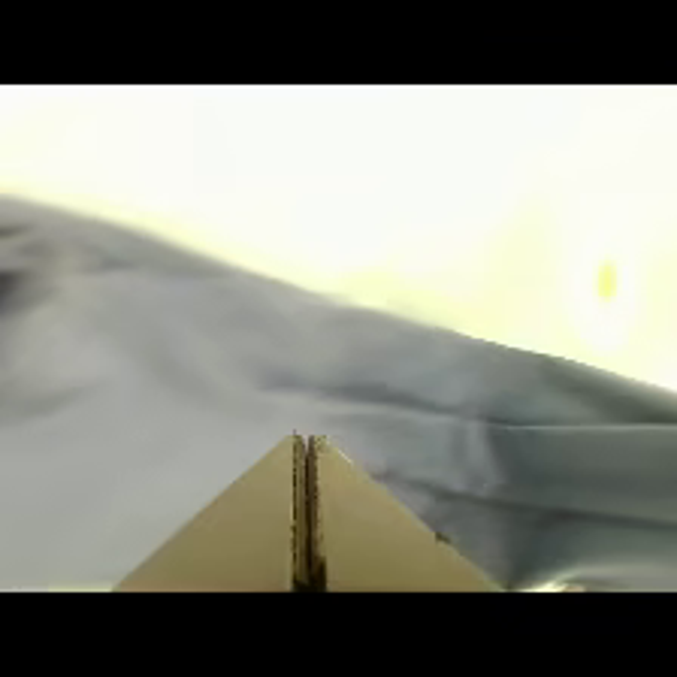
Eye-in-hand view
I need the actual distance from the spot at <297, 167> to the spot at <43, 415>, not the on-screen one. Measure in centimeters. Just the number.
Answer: 17.8
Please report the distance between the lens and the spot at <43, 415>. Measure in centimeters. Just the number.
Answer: 31.1
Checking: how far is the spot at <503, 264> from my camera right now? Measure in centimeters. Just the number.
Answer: 51.7
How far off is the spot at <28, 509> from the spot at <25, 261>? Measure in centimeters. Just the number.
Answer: 10.7
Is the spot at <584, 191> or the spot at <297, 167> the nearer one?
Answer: spot at <297, 167>
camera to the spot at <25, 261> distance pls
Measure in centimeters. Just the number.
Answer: 29.4
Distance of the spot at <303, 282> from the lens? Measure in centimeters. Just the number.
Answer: 39.6
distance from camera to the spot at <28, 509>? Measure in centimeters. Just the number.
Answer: 31.3
